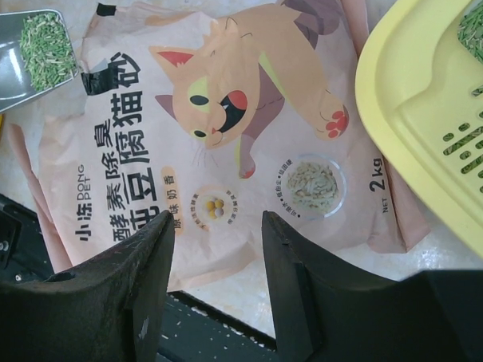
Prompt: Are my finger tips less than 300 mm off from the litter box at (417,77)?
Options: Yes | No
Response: Yes

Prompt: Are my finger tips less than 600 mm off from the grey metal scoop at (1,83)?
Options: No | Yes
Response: Yes

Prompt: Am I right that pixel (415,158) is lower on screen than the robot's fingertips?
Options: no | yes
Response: no

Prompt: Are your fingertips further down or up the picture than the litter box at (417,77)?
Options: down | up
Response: down

